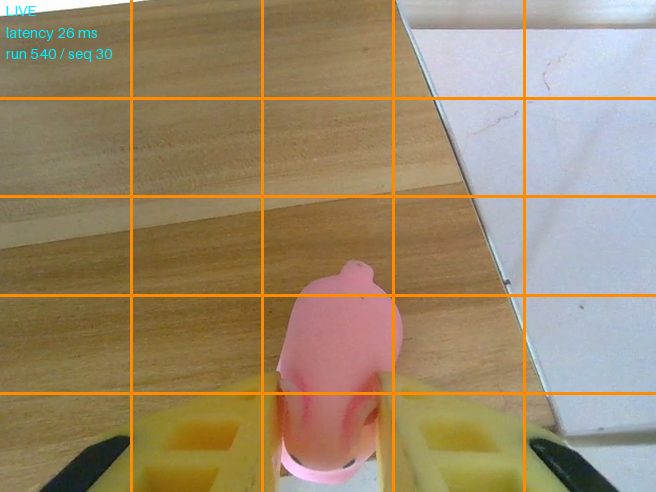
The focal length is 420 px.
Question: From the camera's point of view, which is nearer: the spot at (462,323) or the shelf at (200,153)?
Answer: the spot at (462,323)

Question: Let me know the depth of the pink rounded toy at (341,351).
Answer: 8.8 cm

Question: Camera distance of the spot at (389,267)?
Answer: 12.8 cm

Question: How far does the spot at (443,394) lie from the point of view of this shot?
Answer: 7.9 cm

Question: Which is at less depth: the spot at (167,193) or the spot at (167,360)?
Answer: the spot at (167,360)

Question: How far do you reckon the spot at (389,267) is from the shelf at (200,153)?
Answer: 7.8 cm

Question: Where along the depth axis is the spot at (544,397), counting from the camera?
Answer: 11.2 cm

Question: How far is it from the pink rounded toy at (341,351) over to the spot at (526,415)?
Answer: 5.9 cm

